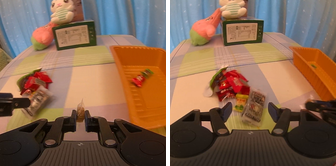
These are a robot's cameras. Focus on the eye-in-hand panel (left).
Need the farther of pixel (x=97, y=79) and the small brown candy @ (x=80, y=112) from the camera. In this photo, of pixel (x=97, y=79) and the small brown candy @ (x=80, y=112), the more distant one is pixel (x=97, y=79).
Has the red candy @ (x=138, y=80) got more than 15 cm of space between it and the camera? Yes.
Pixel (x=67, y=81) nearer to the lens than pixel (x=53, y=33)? Yes.
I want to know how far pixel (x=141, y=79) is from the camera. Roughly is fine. Looking through the camera, pixel (x=141, y=79) is about 24 cm away.
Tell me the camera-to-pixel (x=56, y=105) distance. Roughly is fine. Looking through the camera, pixel (x=56, y=105) is about 24 cm away.
